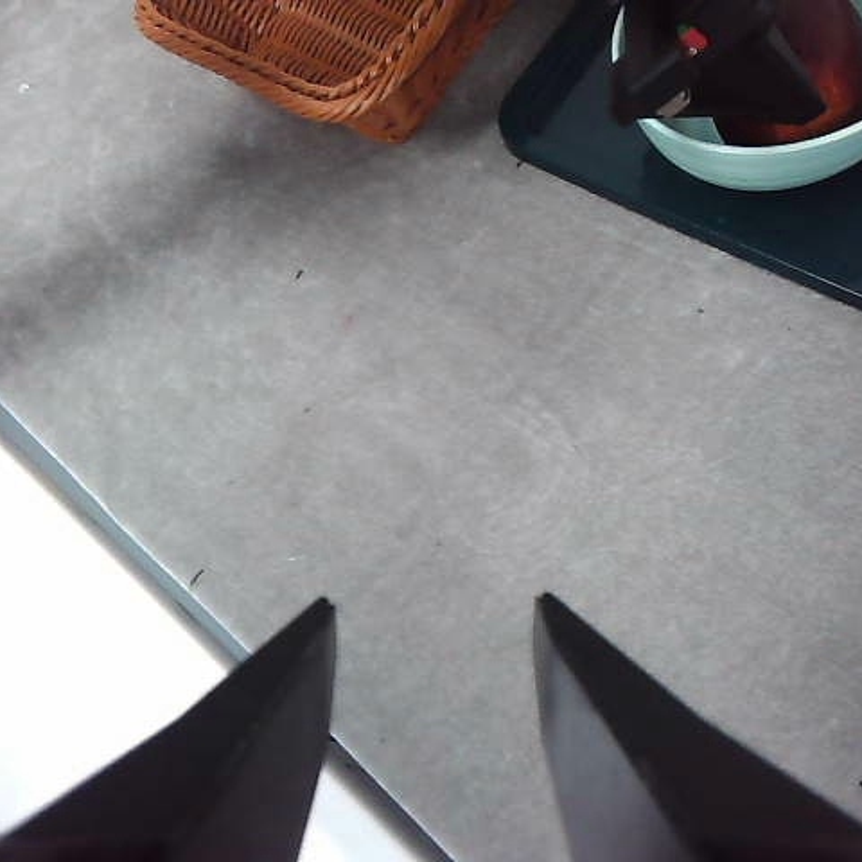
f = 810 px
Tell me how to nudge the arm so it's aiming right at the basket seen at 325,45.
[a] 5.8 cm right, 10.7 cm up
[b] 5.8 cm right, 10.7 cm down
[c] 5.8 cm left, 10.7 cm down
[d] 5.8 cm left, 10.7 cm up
d
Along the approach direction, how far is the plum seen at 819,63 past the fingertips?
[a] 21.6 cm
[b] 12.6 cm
a
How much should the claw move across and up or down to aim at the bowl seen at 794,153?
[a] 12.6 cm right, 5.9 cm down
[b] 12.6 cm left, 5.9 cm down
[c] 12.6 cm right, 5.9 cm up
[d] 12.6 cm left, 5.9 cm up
c
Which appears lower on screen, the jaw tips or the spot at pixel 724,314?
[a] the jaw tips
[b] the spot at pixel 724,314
a
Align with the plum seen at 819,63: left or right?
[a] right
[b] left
a
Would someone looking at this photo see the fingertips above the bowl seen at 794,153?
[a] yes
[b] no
b
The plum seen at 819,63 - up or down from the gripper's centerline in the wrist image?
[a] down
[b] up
b
